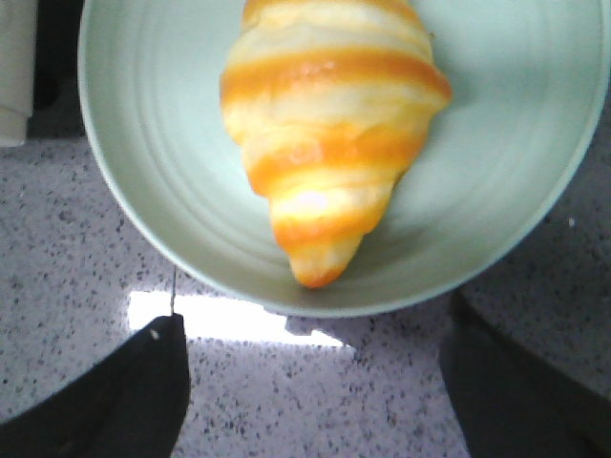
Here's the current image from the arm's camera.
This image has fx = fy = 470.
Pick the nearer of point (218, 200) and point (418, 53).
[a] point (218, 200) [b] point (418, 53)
b
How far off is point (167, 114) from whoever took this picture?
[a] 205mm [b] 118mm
a
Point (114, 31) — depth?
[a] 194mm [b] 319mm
a
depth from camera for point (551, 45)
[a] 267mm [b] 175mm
b
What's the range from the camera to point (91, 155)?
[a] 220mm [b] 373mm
a
